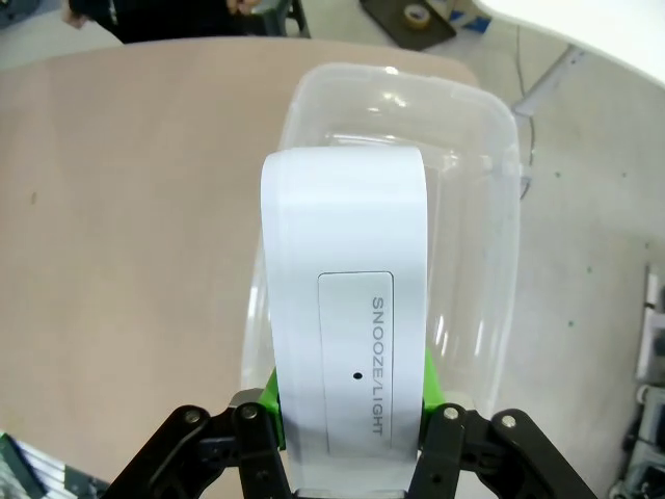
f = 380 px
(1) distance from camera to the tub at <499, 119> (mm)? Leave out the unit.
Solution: 324
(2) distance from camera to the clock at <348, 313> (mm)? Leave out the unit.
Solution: 102
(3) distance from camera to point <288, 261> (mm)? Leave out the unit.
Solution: 100
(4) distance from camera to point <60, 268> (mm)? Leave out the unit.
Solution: 395
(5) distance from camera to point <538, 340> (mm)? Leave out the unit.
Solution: 1283
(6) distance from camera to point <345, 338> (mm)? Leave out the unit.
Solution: 104
